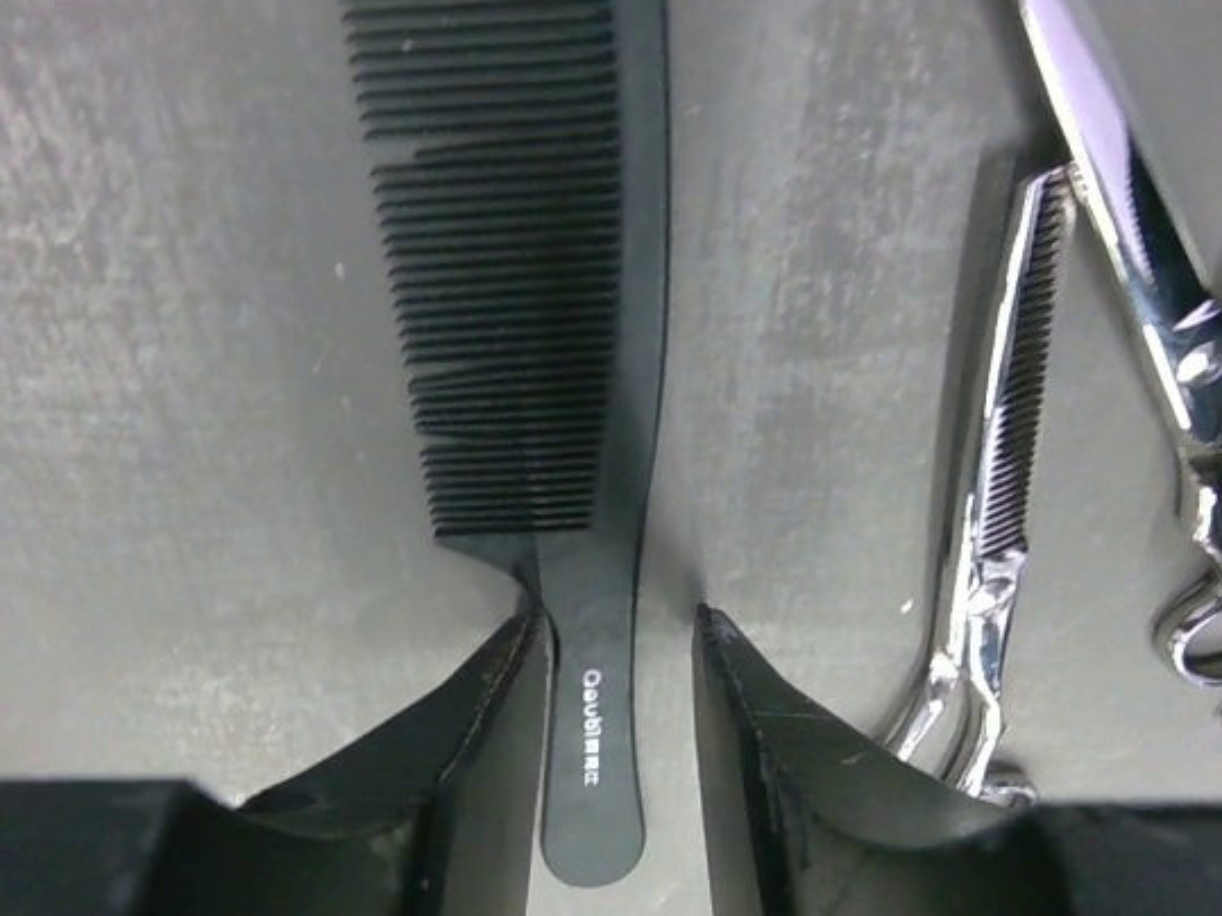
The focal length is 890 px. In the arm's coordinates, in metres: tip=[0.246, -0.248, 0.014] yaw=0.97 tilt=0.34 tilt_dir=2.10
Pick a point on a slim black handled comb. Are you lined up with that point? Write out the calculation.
Slim black handled comb: at (515, 85)
Spot straight below the gripper: (614, 624)
Offset right in the image ≈ -0.011 m
Offset up in the image ≈ 0.083 m
Image right, in the arm's axes = (cos(yaw), sin(yaw)) = (cos(0.97), sin(0.97)) = (0.565, 0.825)
Image up, in the arm's axes = (-sin(yaw), cos(yaw)) = (-0.825, 0.565)
Move = offset right × image right + offset up × image up = -0.011 × (0.565, 0.825) + 0.083 × (-0.825, 0.565) = (-0.075, 0.038) m
Goal = tip + move = (0.246, -0.248) + (-0.075, 0.038) = (0.171, -0.210) m
Length of the move = √((-0.075)² + 0.038²) = 0.084 m
Lined up (within 0.02 m)? 0.084 ≥ 0.02, so no
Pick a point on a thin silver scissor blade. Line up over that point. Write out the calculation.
Thin silver scissor blade: at (1191, 352)
Spot straight below the gripper: (614, 624)
Offset right in the image ≈ 0.083 m
Offset up in the image ≈ 0.047 m
Image right, in the arm's axes = (cos(yaw), sin(yaw)) = (cos(0.97), sin(0.97)) = (0.565, 0.825)
Image up, in the arm's axes = (-sin(yaw), cos(yaw)) = (-0.825, 0.565)
Move = offset right × image right + offset up × image up = 0.083 × (0.565, 0.825) + 0.047 × (-0.825, 0.565) = (0.008, 0.095) m
Goal = tip + move = (0.246, -0.248) + (0.008, 0.095) = (0.254, -0.153) m
Length of the move = √(0.008² + 0.095²) = 0.095 m
Lined up before the move (within 0.02 m)? 0.095 ≥ 0.02, so no
